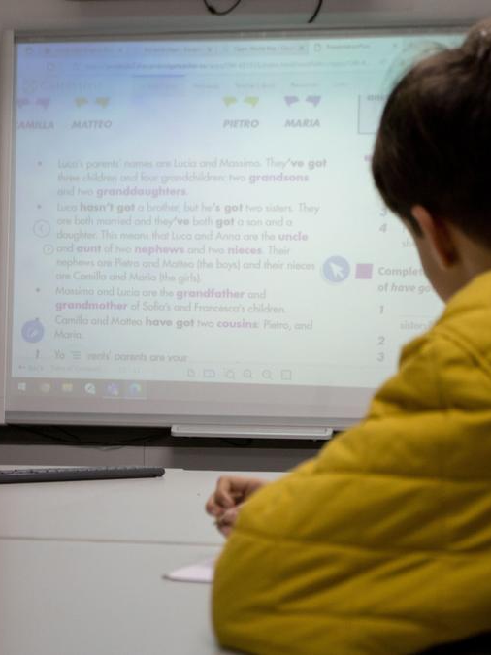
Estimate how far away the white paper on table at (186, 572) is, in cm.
93.2
